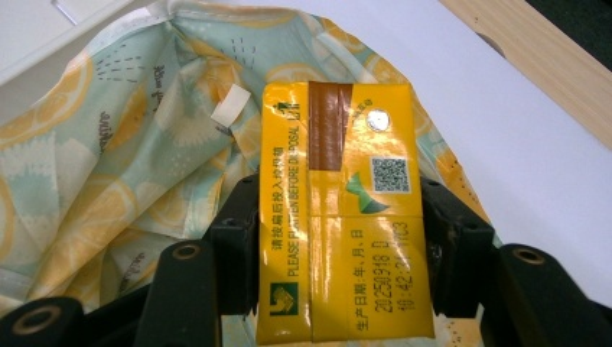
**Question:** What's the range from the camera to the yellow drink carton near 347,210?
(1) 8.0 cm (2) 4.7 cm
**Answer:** 1

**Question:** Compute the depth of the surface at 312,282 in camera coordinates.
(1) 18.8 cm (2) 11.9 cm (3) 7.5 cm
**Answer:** 3

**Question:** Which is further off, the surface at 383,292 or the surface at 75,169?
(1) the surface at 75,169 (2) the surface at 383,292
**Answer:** 1

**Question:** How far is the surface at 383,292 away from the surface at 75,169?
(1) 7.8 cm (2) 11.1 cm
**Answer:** 2

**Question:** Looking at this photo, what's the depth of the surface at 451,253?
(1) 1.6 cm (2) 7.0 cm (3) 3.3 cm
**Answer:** 2

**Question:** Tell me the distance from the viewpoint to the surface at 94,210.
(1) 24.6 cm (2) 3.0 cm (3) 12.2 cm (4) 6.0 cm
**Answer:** 3

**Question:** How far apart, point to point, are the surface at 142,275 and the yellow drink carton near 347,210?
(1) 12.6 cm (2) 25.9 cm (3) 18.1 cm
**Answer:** 1

